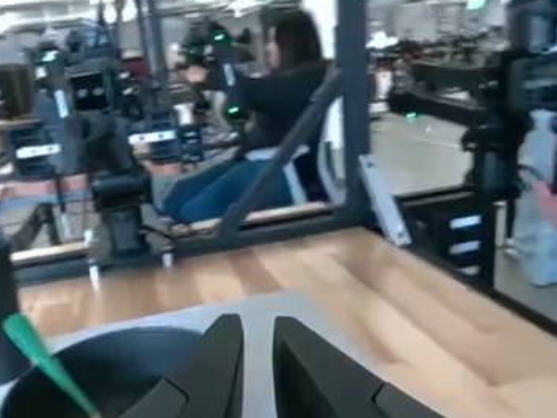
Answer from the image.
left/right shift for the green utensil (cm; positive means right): -15.6
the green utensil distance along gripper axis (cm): 22.9
